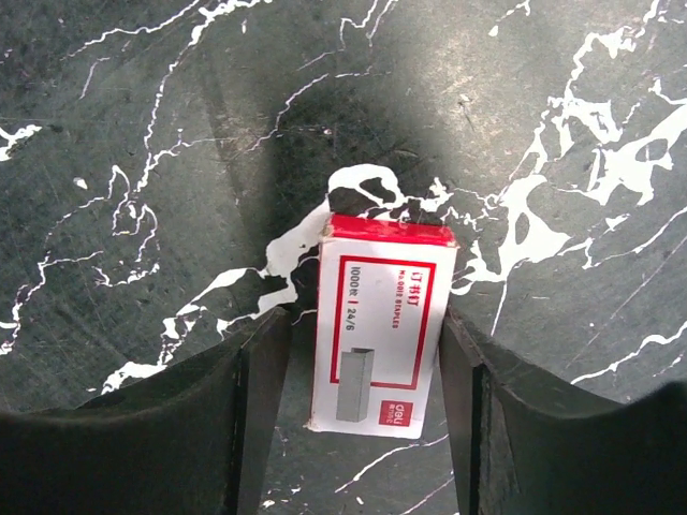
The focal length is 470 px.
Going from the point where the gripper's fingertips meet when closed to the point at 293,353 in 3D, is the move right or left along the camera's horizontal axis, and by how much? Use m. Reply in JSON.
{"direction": "left", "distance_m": 0.023}

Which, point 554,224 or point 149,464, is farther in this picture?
point 554,224

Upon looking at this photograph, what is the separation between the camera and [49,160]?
13.9cm

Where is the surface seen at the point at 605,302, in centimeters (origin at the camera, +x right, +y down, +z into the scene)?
(8.7, 1.5, 14.6)

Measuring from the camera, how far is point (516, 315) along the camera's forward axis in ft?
0.490

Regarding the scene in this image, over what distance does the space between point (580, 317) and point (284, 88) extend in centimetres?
11.7

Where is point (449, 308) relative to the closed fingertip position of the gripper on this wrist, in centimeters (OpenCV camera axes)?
(2.6, -0.4, -1.0)

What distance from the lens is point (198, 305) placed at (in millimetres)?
154

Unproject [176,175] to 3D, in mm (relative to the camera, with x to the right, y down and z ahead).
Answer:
(-47, -23, 138)

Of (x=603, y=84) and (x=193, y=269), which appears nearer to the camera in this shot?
(x=603, y=84)

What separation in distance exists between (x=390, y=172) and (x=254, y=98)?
0.138 feet

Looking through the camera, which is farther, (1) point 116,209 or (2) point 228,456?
(1) point 116,209

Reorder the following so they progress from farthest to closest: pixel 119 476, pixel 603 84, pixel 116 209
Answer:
pixel 116 209
pixel 603 84
pixel 119 476

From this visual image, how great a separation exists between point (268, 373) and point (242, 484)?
0.100 feet

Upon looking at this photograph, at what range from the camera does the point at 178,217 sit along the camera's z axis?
0.143m

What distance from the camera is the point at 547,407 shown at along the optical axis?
6.5 centimetres

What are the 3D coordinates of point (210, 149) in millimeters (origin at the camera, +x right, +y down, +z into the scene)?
(-37, -30, 135)

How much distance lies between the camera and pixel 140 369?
165 millimetres

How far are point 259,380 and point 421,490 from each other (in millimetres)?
104

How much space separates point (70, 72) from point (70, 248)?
0.051 m

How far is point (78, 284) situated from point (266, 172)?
7.2 cm

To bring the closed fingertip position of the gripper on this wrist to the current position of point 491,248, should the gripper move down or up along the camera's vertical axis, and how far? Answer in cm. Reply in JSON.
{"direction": "up", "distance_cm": 2.2}

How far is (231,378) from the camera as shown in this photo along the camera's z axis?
9.7 centimetres

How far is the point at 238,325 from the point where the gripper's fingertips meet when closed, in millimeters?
41

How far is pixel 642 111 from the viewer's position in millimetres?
123

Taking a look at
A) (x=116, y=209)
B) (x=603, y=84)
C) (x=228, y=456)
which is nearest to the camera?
(x=228, y=456)

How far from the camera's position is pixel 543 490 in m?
0.058
